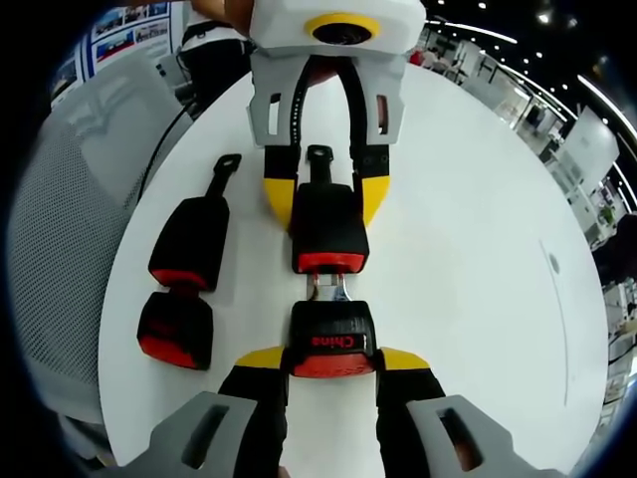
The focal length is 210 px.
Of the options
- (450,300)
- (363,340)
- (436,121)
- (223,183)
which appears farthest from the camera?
(436,121)

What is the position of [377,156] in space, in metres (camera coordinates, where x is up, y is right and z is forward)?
(0.063, 0.037, 0.137)

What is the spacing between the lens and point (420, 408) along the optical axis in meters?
0.050

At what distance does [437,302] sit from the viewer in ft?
0.520

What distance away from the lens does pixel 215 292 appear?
0.467ft

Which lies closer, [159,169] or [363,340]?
[363,340]

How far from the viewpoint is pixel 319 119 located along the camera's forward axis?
28.2 centimetres

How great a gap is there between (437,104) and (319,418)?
0.716m

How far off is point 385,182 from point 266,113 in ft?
0.321

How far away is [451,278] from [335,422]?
157mm

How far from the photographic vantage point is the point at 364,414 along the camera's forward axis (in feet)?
0.365

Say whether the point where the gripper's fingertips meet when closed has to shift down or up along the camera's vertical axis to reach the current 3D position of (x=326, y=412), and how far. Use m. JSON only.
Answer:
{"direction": "down", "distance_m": 0.050}

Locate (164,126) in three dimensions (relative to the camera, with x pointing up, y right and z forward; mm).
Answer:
(181, -242, 212)

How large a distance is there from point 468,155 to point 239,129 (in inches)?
15.51

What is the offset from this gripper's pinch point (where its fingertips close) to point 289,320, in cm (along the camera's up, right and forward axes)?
(1.0, -2.9, 1.5)

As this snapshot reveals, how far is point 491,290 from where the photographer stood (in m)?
0.170

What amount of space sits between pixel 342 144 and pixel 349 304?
20.7 centimetres

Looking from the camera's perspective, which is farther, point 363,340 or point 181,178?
point 181,178

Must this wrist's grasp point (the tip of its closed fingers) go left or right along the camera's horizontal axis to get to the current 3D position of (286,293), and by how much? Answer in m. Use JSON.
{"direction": "left", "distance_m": 0.032}

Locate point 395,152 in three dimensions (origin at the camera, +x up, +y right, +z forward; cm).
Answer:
(12.7, 9.6, 25.7)

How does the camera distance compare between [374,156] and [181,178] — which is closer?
[374,156]

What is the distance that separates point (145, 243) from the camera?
0.497 feet

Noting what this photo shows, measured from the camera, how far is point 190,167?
0.205 meters

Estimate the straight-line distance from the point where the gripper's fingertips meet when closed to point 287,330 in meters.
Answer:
0.032

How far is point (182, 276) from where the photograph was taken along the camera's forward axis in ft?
0.390

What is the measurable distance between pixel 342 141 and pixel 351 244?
6.95 inches

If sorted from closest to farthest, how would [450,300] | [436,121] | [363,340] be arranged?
[363,340] → [450,300] → [436,121]
